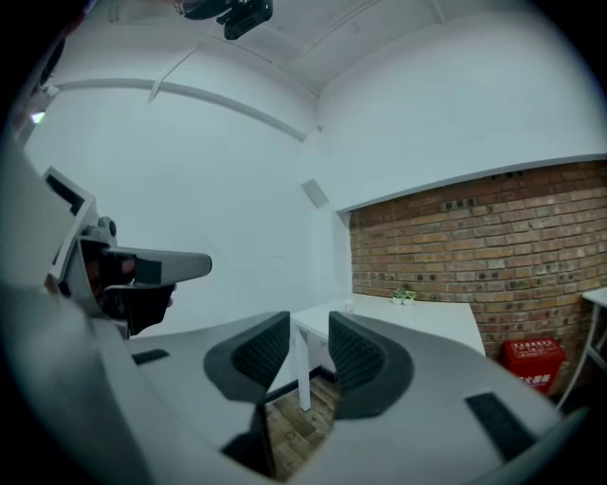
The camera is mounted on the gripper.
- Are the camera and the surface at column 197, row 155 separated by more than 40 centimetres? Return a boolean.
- true
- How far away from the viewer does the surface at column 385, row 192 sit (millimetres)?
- around 789 millimetres
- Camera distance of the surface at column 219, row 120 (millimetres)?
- around 723 millimetres
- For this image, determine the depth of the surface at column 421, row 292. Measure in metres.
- around 0.710 metres
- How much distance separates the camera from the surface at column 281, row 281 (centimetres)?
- around 90.4 centimetres
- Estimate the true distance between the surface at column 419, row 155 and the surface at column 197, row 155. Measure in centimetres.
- around 128.6 centimetres
